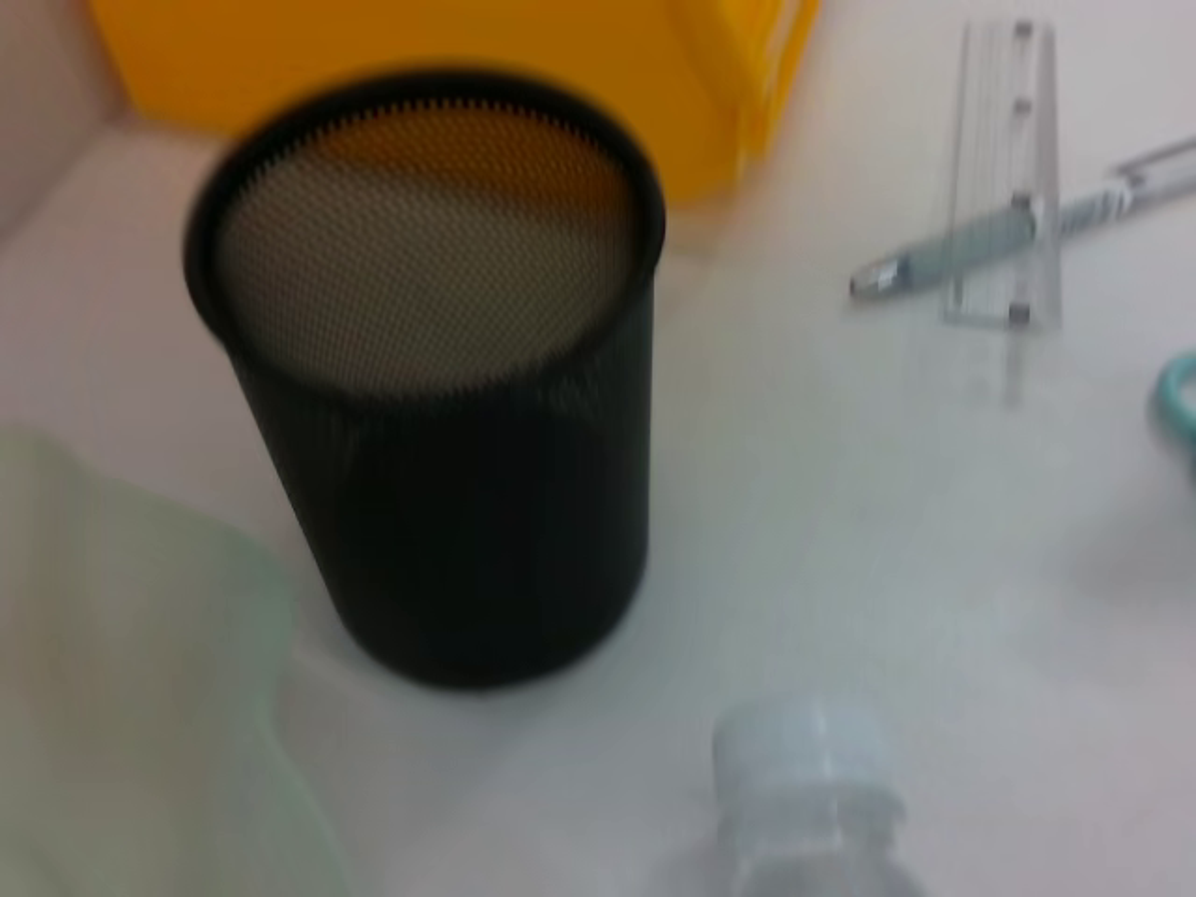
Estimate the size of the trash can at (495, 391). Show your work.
Actual size: about 12.6 cm
Edge pixels: (353, 87), (607, 630)
Size in pixels = sqrt((607 - 353)^2 + (630 - 87)^2) = 599 px
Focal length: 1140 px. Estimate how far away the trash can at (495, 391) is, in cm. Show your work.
Depth = focal length * actual size / size in pixels = 1140 * 12.6 / 599 = 24.0 cm
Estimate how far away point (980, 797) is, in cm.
23.8
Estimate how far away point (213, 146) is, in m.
0.37
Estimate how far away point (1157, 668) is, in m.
0.25
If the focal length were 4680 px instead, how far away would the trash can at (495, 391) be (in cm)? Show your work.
Depth = focal length * actual size / size in pixels = 4680 * 12.6 / 599 = 98.4 cm
